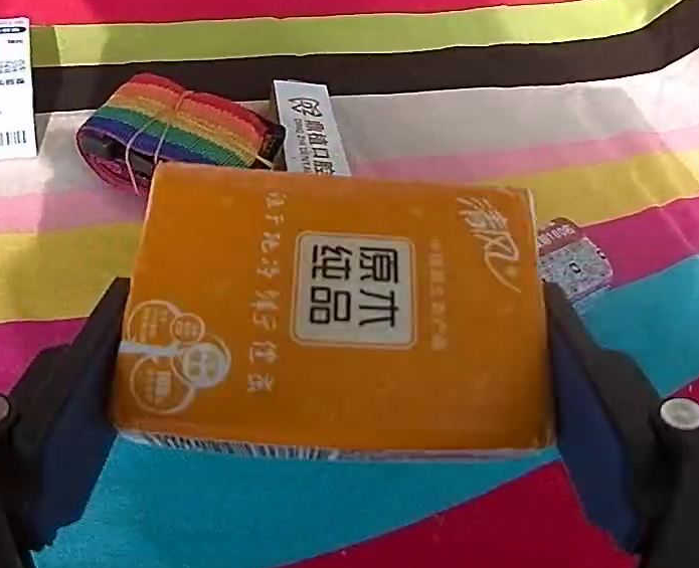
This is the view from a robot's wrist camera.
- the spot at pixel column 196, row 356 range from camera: 10 cm
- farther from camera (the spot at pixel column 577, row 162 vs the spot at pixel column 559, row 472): The spot at pixel column 577, row 162
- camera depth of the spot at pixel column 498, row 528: 20 cm
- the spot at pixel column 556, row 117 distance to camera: 38 cm
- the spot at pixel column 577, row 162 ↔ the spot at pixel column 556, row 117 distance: 5 cm
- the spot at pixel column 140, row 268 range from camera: 10 cm
